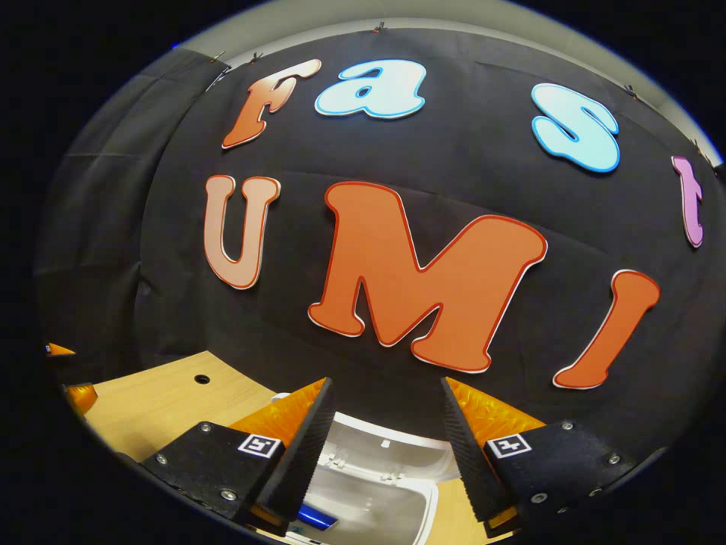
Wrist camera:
<question>What distance separates the point at (188, 233) from the camera? Report lengths in centimeters. Leave out the unit.</question>
<answer>58.5</answer>
<question>Say the depth of the point at (550, 410). Report lengths in centimeters. Leave out the unit.</question>
<answer>31.3</answer>
<question>What's the depth to the point at (476, 160)? Report lengths in centimeters. Leave out the unit.</question>
<answer>28.8</answer>
<question>Depth to the point at (445, 271), please. Report lengths in centimeters. Leave out the unit.</question>
<answer>33.0</answer>
<question>How far is the point at (188, 233) from the point at (371, 297)? Report lengths in centimeters. Leave out the unit.</question>
<answer>61.1</answer>
<question>Which sits further from the lens, the point at (197, 288) or the point at (371, 297)?</question>
<answer>point at (197, 288)</answer>
<question>If I'm looking through this camera, how far away is the point at (469, 415)? Report lengths in centimeters. Leave out the unit.</question>
<answer>8.8</answer>
<question>Determine the distance from the point at (469, 415) to the point at (476, 160). Report lengths in centimeters. Leave out the unit.</question>
<answer>34.8</answer>
